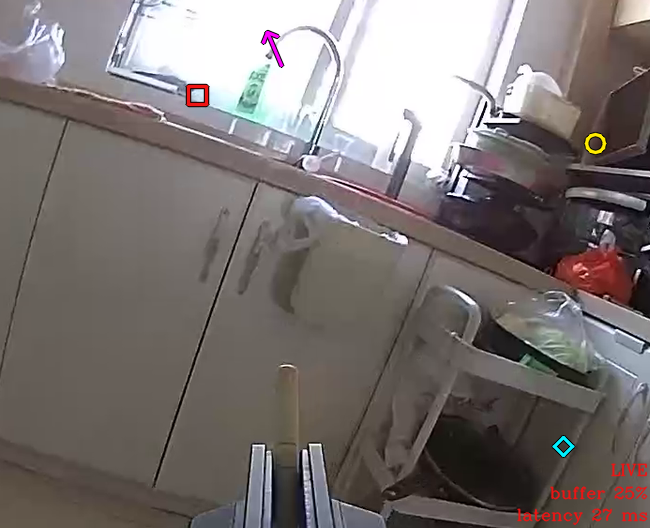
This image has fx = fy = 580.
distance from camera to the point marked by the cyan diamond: 1.06 metres
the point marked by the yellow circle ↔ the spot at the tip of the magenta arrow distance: 1.04 metres
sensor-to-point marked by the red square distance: 1.56 metres
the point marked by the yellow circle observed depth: 1.65 metres
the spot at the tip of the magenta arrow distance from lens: 1.57 metres
